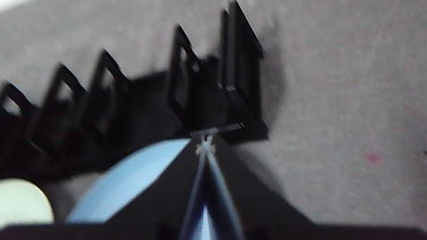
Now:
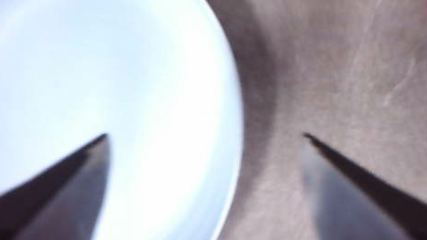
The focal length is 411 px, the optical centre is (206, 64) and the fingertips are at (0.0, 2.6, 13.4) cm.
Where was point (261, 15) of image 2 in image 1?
[277, 176]
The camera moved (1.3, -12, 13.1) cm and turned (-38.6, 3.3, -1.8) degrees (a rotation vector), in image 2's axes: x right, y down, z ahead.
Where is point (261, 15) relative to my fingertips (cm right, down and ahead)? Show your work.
Match in image 1: (277, 176)
Lens distortion: small
Corrected for the turn = (277, 176) rotated by (38.6, -3.3, 1.8) degrees = (256, -111)
Disparity in y = -111 − 15 = -126 px
Pixels from centre = -111 − 64 = -175 px
Depth = (focal length × move down − pixels from centre × move ahead) ÷ disparity = (411 × (-12) − (-175) × 13.1) ÷ (-126) = (-4932 − (-2292.5)) ÷ (-126) = -2639.5 ÷ (-126) = 20.9 cm
Right of the camera = (x − centre x) × depth ÷ focal length = (261 − 206) × 20.9 ÷ 411 = 2.8 cm
Down from the camera = (y − centre y) × depth ÷ focal length = (15 − 64) × 20.9 ÷ 411 = -2.5 cm
Offset = (right, down, depth) − fingertips = (2.8, -2.5, 20.9) − (0.0, 2.6, 13.4) = (2.8, -5.1, 7.5) cm
Between the fingers? no
